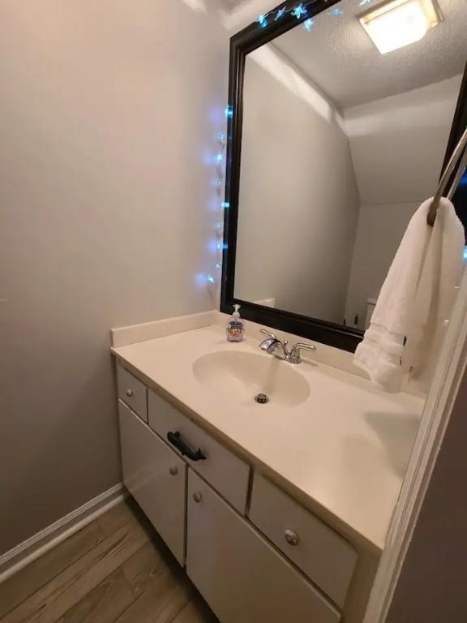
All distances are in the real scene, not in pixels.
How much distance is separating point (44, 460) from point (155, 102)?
1.39 metres

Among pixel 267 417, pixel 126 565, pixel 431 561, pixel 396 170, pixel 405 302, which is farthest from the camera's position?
pixel 126 565

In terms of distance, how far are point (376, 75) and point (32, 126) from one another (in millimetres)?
1047

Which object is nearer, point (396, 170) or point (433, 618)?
point (433, 618)

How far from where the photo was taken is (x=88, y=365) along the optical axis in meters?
1.02

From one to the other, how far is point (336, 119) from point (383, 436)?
3.38 ft

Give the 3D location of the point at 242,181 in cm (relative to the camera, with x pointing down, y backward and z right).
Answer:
(-60, -121, 4)

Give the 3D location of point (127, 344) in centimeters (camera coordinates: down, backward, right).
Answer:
(14, -108, -44)

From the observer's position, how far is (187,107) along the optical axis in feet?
3.45

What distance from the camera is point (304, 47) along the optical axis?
0.95m

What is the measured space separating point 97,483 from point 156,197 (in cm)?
126

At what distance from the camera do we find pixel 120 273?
1.02m

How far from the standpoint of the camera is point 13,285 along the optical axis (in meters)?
0.80

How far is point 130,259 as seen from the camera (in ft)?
3.38

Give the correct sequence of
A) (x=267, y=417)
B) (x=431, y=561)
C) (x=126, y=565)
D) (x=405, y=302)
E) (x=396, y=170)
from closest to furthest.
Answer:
(x=431, y=561) < (x=405, y=302) < (x=267, y=417) < (x=396, y=170) < (x=126, y=565)

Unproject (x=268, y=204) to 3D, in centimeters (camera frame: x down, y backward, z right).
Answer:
(-48, -117, 16)

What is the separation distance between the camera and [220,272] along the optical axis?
1.36 m

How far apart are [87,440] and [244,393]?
680 mm

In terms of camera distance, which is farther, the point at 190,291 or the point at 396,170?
the point at 190,291

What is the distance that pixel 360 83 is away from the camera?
33.3 inches

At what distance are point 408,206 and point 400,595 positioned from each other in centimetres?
89

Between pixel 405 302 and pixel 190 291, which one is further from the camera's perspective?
pixel 190 291

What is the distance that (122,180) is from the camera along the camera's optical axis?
0.95 metres
